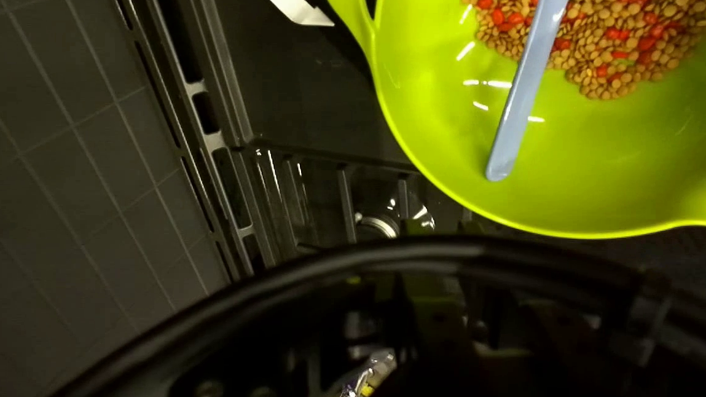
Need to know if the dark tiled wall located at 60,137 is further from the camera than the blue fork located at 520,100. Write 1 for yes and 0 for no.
1
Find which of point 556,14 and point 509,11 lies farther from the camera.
Point 509,11
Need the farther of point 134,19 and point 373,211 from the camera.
Point 373,211
